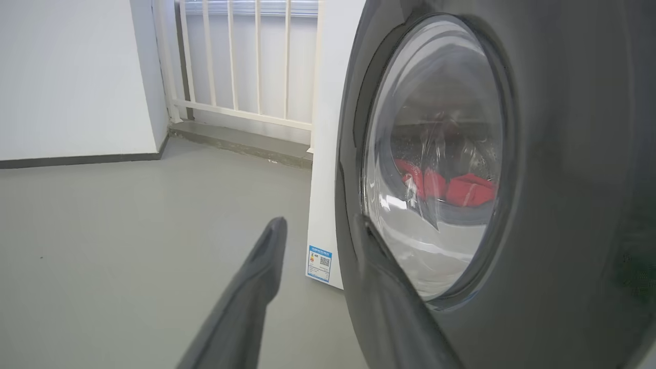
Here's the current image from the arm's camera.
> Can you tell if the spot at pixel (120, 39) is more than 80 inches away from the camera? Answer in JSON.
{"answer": false}
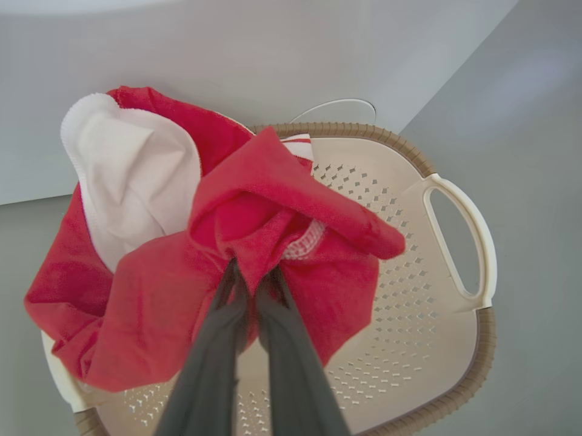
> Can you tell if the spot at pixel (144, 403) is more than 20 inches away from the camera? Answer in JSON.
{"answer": false}
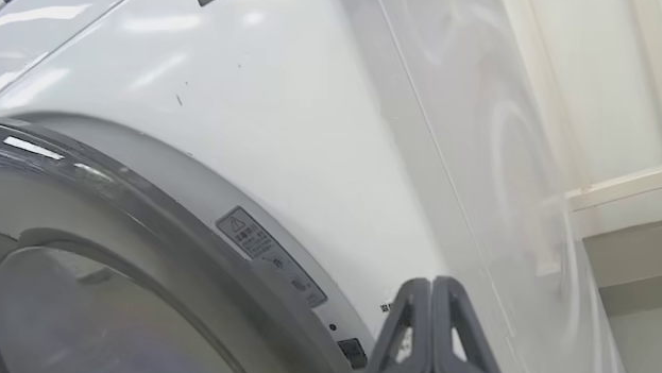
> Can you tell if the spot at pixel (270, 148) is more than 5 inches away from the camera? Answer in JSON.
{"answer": true}
